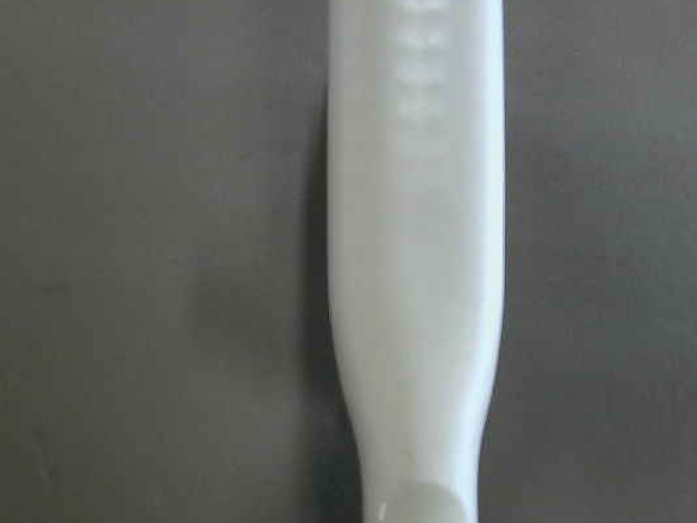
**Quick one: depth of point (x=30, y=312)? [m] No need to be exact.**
The camera is 0.24 metres from point (x=30, y=312).

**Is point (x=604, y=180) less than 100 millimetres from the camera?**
No.

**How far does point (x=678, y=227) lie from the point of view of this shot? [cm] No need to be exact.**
Depth: 23 centimetres.

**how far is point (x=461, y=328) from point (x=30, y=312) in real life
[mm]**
Estimated: 174 millimetres.

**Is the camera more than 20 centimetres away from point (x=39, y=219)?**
Yes.

